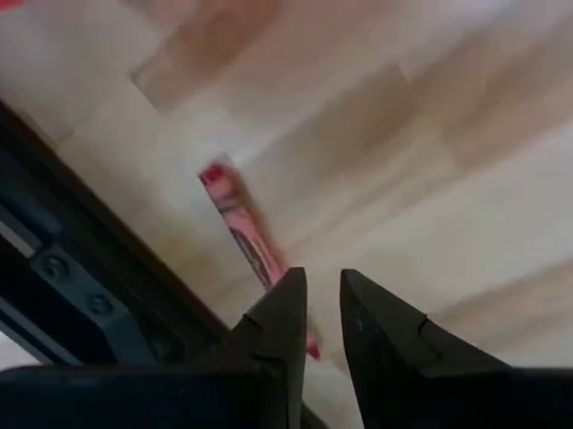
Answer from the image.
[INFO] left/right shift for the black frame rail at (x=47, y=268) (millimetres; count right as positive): -96
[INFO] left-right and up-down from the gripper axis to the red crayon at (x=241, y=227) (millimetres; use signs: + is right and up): (-27, 5)
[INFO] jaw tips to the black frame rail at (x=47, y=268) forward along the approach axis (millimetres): 26
